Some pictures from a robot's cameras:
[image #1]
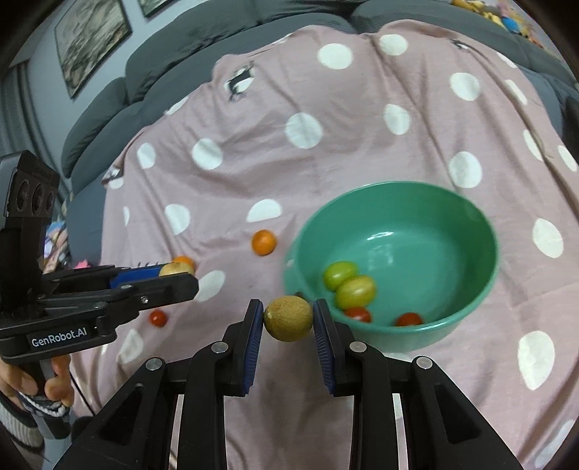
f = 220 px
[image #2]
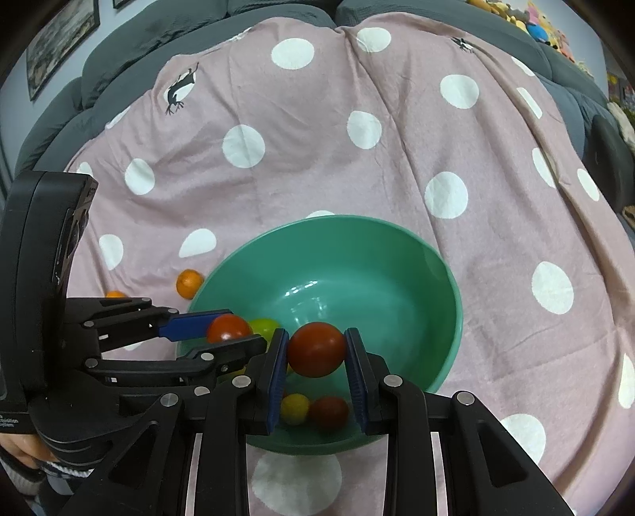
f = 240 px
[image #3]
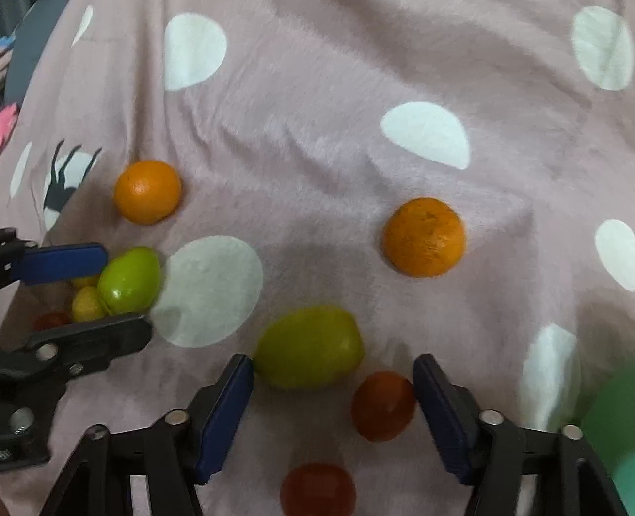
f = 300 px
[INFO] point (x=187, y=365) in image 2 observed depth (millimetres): 98
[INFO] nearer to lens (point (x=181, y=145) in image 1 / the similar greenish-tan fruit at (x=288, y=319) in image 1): similar greenish-tan fruit at (x=288, y=319) in image 1
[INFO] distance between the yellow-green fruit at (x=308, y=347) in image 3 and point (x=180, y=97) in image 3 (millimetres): 194
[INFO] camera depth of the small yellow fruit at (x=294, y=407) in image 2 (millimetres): 158
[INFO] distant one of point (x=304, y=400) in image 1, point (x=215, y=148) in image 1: point (x=215, y=148) in image 1
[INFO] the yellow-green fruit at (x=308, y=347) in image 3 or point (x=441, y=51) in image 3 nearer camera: yellow-green fruit at (x=308, y=347) in image 3
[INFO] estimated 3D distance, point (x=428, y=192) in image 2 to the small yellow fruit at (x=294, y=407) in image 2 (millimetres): 308
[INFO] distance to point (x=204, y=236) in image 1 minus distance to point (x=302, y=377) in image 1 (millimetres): 244
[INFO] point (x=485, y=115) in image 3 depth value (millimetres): 177
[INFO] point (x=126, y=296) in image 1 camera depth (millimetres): 90
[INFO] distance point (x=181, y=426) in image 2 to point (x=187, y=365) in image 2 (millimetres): 46
